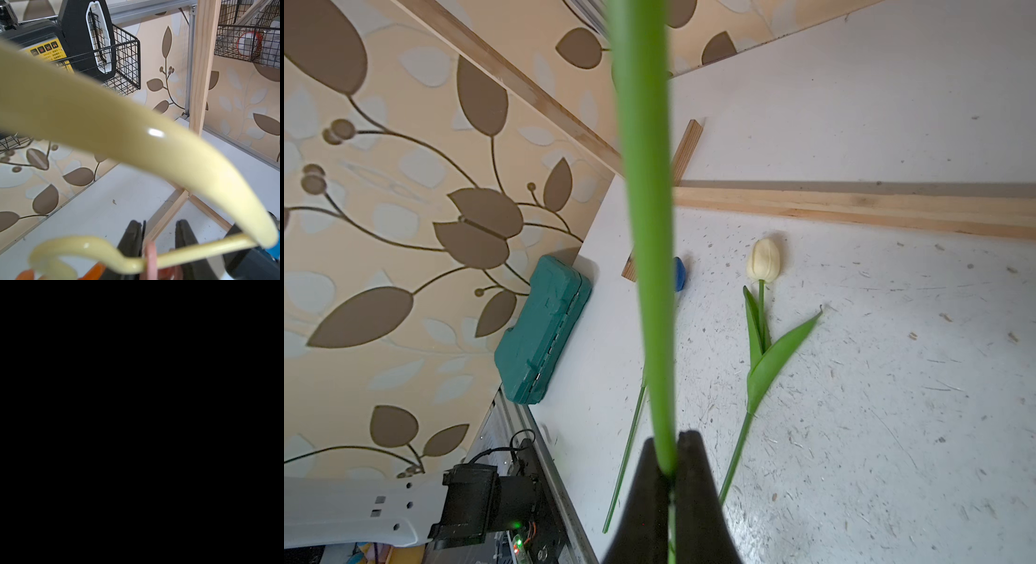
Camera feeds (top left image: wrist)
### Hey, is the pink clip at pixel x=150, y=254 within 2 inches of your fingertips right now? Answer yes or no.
Yes

